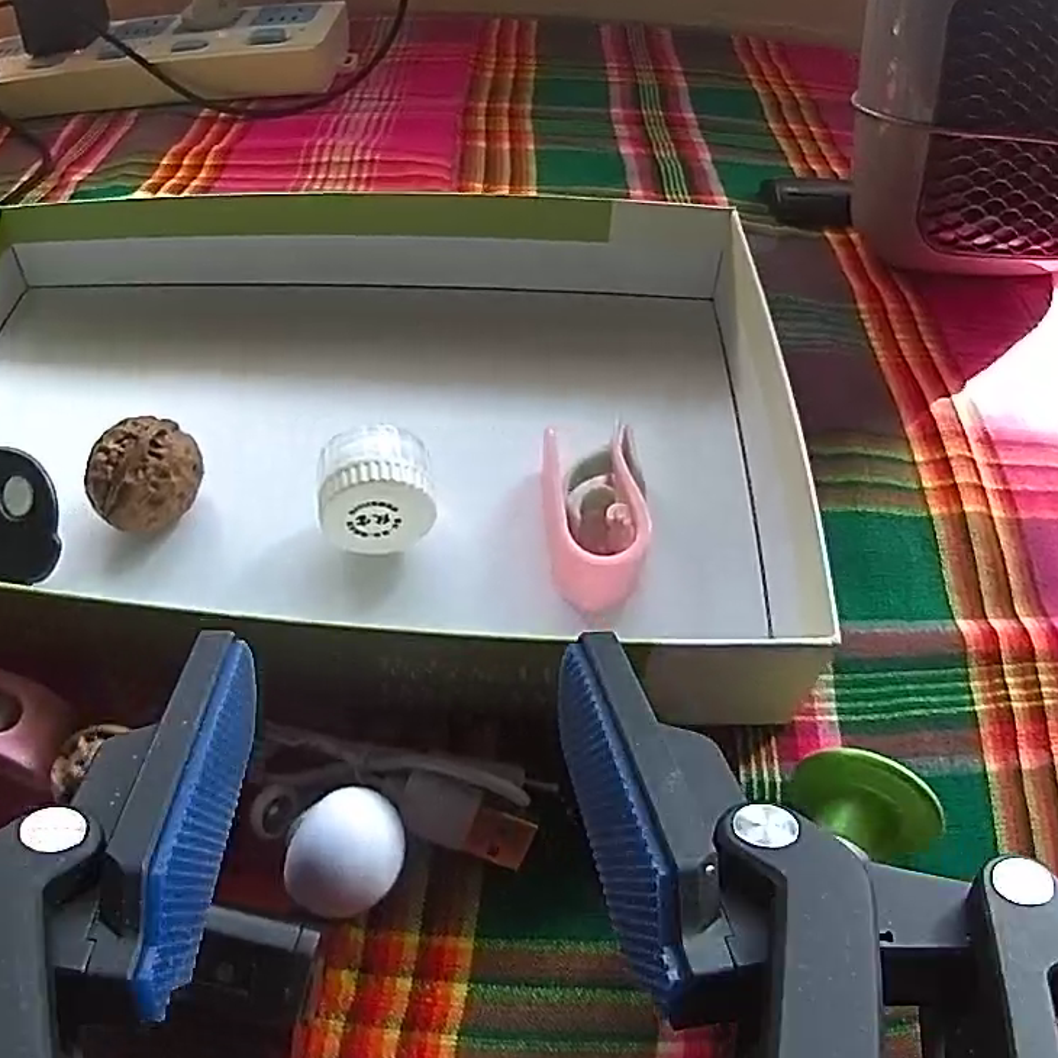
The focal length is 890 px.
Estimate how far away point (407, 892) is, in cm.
15.5
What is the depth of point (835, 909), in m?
0.063
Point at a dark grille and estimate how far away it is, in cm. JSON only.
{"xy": [1000, 115], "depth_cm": 22.6}
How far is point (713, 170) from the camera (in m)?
0.339
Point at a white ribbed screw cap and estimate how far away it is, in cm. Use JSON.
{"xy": [377, 487], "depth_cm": 19.4}
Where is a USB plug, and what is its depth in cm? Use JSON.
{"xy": [464, 803], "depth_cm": 15.5}
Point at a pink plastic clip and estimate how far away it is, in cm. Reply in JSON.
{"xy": [602, 521], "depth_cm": 20.0}
